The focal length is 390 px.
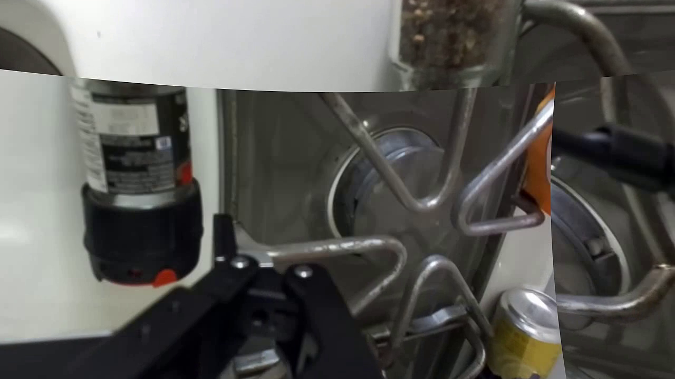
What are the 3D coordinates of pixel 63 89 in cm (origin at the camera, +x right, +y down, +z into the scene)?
(-10.9, -4.0, 15.3)

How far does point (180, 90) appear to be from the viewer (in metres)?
0.16

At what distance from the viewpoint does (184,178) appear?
0.570 ft

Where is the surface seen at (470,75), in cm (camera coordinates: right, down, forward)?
(4.9, -4.4, 14.5)

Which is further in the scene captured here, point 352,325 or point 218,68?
point 218,68

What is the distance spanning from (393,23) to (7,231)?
7.57 inches

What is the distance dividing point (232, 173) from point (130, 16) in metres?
0.07

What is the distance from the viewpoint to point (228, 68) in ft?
0.52

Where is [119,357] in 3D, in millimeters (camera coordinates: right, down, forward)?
(-43, 33, 76)

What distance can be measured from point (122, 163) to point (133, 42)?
0.162 feet

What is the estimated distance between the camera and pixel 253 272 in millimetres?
117

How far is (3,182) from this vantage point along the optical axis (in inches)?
6.53

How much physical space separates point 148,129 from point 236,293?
0.09 metres

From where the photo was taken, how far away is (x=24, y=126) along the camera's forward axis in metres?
0.16

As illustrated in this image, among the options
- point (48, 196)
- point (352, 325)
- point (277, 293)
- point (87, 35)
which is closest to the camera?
point (352, 325)

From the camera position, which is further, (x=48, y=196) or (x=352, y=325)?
(x=48, y=196)

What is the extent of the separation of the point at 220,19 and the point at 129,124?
0.185 feet

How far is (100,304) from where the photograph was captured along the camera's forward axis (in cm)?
19.9

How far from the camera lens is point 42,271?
0.19m

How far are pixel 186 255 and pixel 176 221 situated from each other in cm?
1.9

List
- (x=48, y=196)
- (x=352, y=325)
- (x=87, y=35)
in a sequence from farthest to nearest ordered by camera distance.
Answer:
(x=48, y=196)
(x=87, y=35)
(x=352, y=325)

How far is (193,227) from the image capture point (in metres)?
0.18

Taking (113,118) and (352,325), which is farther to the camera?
(113,118)
